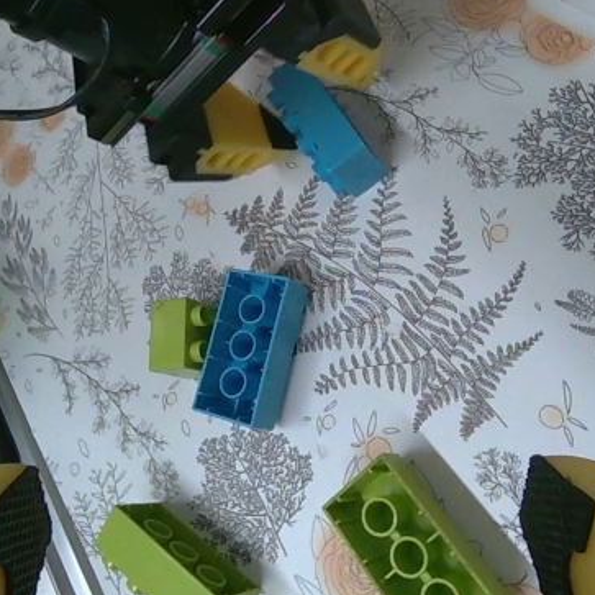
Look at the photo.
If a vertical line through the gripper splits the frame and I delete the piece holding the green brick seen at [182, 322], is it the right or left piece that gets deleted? left
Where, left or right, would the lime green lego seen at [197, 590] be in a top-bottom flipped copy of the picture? left
